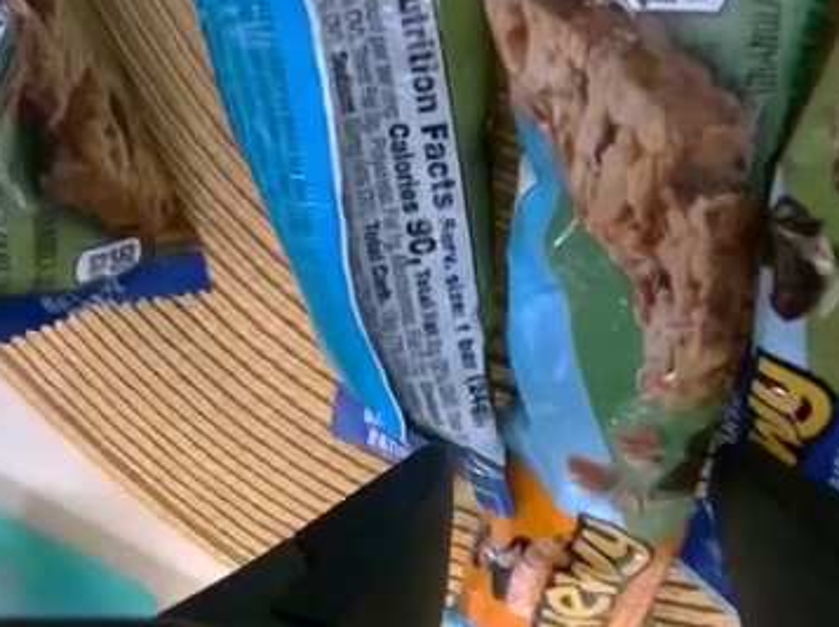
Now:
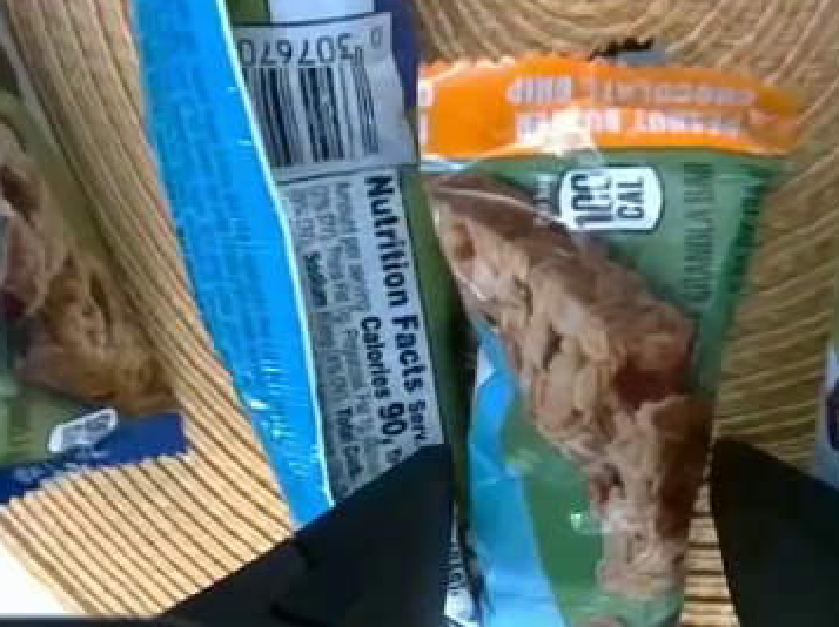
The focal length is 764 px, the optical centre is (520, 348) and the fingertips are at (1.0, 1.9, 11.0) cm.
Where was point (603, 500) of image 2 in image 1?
[649, 304]
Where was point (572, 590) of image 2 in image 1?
[610, 400]
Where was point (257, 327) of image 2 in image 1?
[282, 129]
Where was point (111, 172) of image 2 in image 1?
out of view
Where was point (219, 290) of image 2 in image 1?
[244, 88]
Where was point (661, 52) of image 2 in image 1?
out of view
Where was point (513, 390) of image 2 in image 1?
[560, 192]
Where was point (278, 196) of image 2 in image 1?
out of view
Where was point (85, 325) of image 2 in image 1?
[108, 145]
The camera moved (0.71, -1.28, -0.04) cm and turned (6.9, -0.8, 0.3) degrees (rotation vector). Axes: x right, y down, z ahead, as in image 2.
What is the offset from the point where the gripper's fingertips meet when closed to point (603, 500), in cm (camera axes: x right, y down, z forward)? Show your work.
In image 1: (649, 304)
Lens distortion: small
Corrected for the turn = (649, 304) rotated by (-6.9, 0.8, -0.3) degrees = (660, 395)
Disparity in y = 395 - 500 = -105 px
Pixels from centre = 395 - 348 = 47 px
Depth = (focal length * move down - pixels from centre * move ahead) / disparity = (764 * (-1.28) - 47 * (-0.04)) / (-105) = (-977.92 - (-1.88)) / (-105) = -976.04 / (-105) = 9.3 cm
Right of the camera = (x - centre x) * depth / focal length = (603 - 520) * 9.3 / 764 = 1.0 cm
Down from the camera = (y - centre y) * depth / focal length = (500 - 348) * 9.3 / 764 = 1.9 cm
From the fingertips = (right, down, depth) - fingertips = (1.0, 1.9, 9.3) - (1.0, 1.9, 11.0) = (0.0, 0.0, -1.7) cm
Between the fingers? yes
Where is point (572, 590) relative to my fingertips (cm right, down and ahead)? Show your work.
In image 1: (610, 400)
Lens distortion: small
Corrected for the turn = (610, 400) rotated by (-6.9, 0.8, -0.3) degrees = (623, 493)
Disparity in y = 493 - 590 = -97 px
Pixels from centre = 493 - 348 = 145 px
Depth = (focal length * move down - pixels from centre * move ahead) / disparity = (764 * (-1.28) - 145 * (-0.04)) / (-97) = (-977.92 - (-5.8)) / (-97) = -972.12 / (-97) = 10.0 cm
Right of the camera = (x - centre x) * depth / focal length = (572 - 520) * 10.0 / 764 = 0.7 cm
Down from the camera = (y - centre y) * depth / focal length = (590 - 348) * 10.0 / 764 = 3.2 cm
From the fingertips = (right, down, depth) - fingertips = (0.7, 3.2, 10.0) - (1.0, 1.9, 11.0) = (-0.3, 1.3, -1.0) cm
Between the fingers? yes
